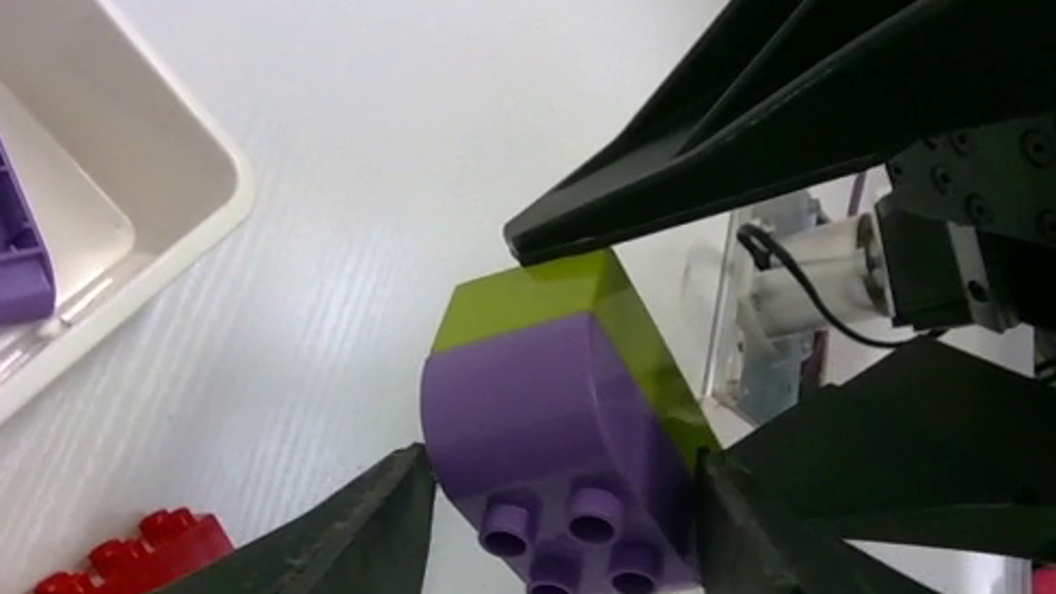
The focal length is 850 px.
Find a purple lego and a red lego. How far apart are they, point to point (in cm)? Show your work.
Purple lego: at (560, 461), depth ≈ 12.9 cm
Red lego: at (104, 569), depth ≈ 23.9 cm
Offset across the image ≈ 14.1 cm
Depth offset = 23.9 − 12.9 = 11.0 cm
Total distance = √(offset across the image² + depth offset²) = √(14.1² + 11.0²) = 17.9 cm
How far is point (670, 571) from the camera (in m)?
0.145
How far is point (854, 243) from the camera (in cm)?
50.0
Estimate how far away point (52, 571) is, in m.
0.243
